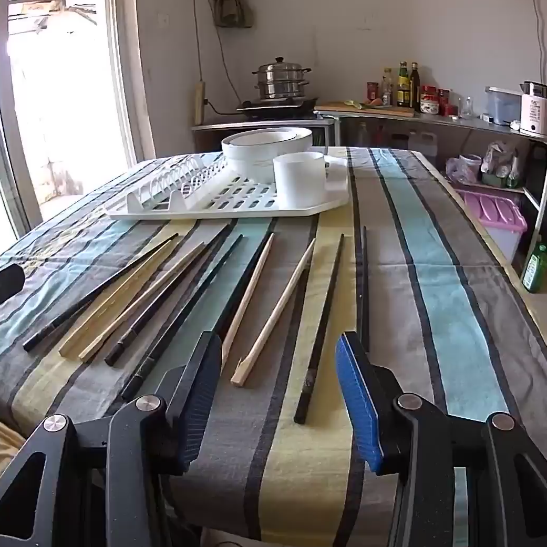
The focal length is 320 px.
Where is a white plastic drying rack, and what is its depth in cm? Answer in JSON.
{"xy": [219, 195], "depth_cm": 49.2}
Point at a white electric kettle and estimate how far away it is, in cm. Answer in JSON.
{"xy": [531, 116], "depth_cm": 92.4}
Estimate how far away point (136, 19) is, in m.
1.021
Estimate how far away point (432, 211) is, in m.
0.402
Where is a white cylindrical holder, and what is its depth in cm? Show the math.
Location: (300, 173)
Endpoints: (276, 183), (325, 177)
Span in the image = √((325 - 276)² + (183 - 177)²) = 49 px
True span ≈ 6.3 cm
Depth = focal length × true span / span in the image = 320 × 6.3 / 49 = 41.1 cm
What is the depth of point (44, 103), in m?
2.251
